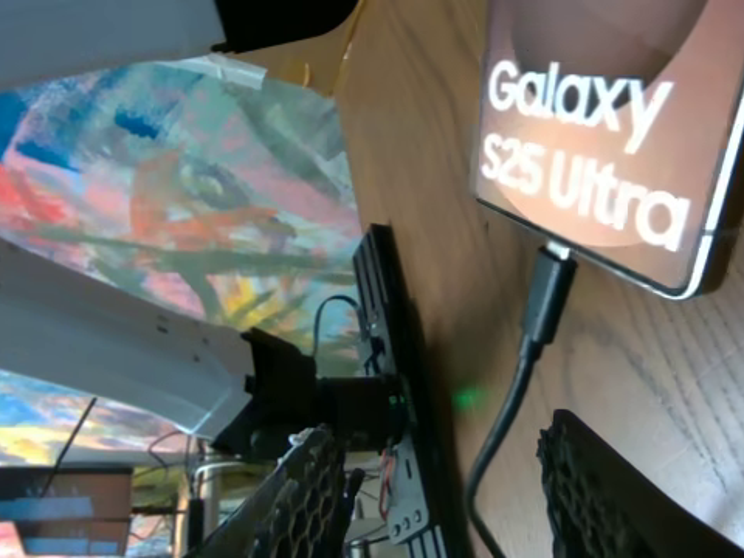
If the end effector should aim straight at the phone near (631, 84), what in-plane move is needed (inches)? Move the gripper 1.5 inches right and 2.6 inches up.
Along the approach direction, how far must the gripper still advance to reach the phone near (631, 84) (inches)? 1.1 inches in the pointing direction.
